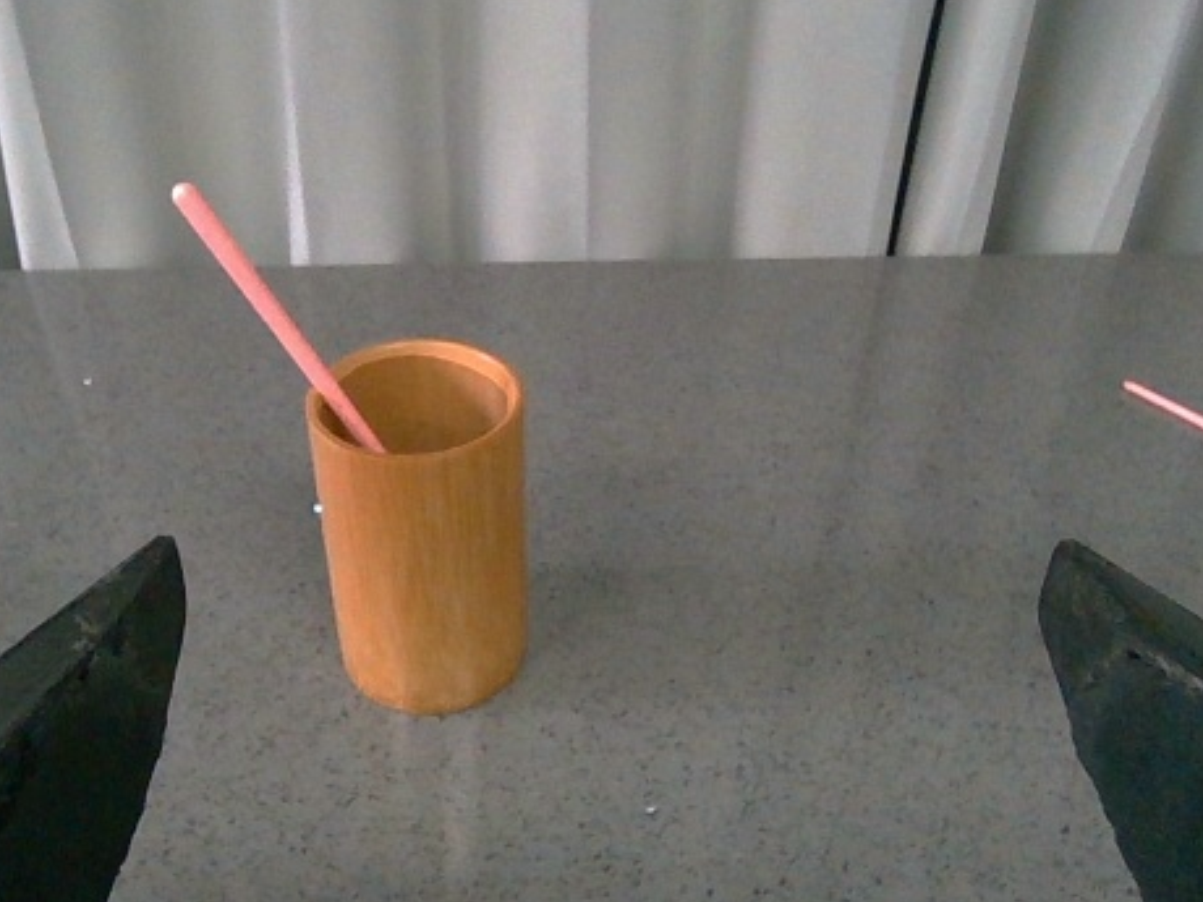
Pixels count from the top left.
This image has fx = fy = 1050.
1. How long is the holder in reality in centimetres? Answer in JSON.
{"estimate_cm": 14.5}
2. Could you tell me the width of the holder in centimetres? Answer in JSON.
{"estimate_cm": 7.4}
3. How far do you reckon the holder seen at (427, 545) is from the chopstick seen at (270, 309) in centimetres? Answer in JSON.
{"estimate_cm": 9.7}
